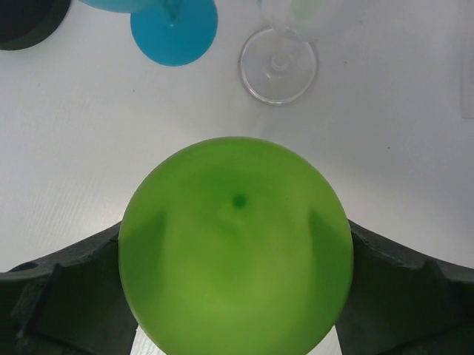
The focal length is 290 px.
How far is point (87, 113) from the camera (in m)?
0.259
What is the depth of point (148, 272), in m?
0.087
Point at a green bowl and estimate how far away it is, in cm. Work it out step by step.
Pixel: (235, 242)
Opposite edges: (119, 246), (352, 246)
Size in pixels = 352 - 119 = 233 px
True size ≈ 7.3 cm
Depth = focal length * true size / size in pixels = 290 * 7.3 / 233 = 9.1 cm
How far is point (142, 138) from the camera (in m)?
0.261
